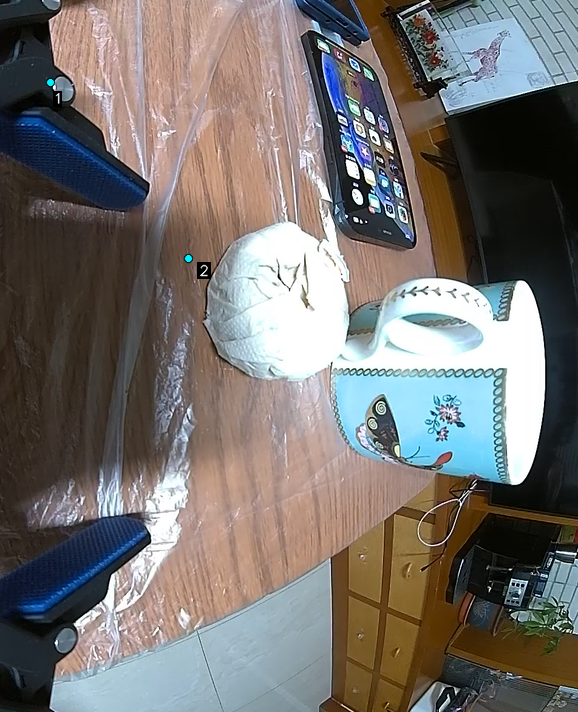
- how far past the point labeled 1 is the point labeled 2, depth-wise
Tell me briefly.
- 6.8cm more distance.
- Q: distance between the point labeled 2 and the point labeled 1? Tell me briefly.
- Straight line: 7.4cm.
